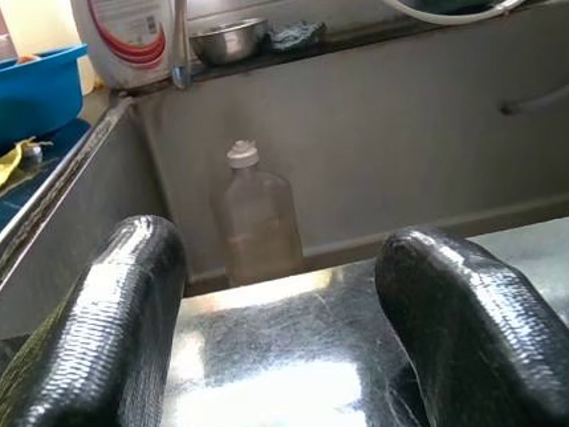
1. From the camera, how far is the surface at <224, 329>, in millimeters? Number only.
130
2. From the camera, how far is the surface at <240, 356>, in millimeters? Number only.
120
3. From the camera, how far is the surface at <332, 253>, in millimeters? Number only.
648
4. From the camera, how far is the surface at <198, 369>, in millimeters? Number only.
119
5. From the camera, how far is the surface at <41, 247>, in millimeters? Number only.
250
6. From the camera, how far is the surface at <557, 281>, in millimeters? Number only.
125
7. What depth would a depth sensor at the camera report for the surface at <219, 228>, in millimeters? Number only.
551
8. The surface at <219, 228> is how far from the surface at <41, 247>, in millimeters? Number only.
305
